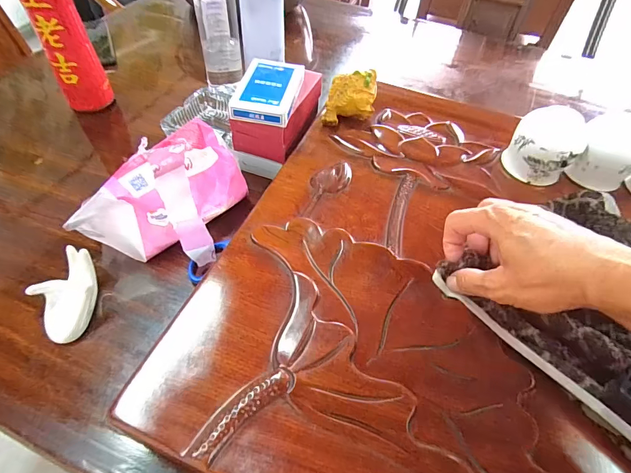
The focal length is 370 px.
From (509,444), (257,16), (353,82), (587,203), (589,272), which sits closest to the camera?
(589,272)

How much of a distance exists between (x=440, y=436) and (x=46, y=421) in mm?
307

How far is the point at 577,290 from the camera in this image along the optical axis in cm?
22.6

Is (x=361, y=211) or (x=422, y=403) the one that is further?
(x=361, y=211)

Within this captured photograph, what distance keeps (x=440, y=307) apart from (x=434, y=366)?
5.1cm

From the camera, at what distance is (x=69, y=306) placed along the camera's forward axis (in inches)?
13.46

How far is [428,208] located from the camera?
389 mm

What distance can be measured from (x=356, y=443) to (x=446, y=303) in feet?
0.451

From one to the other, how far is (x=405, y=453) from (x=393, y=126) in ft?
1.179

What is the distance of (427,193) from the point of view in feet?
1.312

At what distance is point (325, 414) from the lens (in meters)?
0.255

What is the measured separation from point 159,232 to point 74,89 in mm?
315

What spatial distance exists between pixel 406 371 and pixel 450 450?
0.186 ft

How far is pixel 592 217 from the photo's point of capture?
1.190ft

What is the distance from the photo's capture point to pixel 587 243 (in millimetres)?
230

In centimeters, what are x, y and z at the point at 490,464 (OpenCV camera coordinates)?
(11.6, 15.1, 24.9)

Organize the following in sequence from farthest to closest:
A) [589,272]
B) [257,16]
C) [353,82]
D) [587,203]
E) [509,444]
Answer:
[257,16], [353,82], [587,203], [509,444], [589,272]

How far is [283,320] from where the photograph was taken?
11.68 inches

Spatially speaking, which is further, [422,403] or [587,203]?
[587,203]

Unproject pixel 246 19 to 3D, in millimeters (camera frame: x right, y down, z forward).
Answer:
(-100, -315, 532)

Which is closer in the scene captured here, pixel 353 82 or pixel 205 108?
pixel 353 82

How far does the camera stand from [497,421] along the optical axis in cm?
26.8

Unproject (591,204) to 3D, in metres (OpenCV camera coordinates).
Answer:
(0.271, -0.031, 0.365)
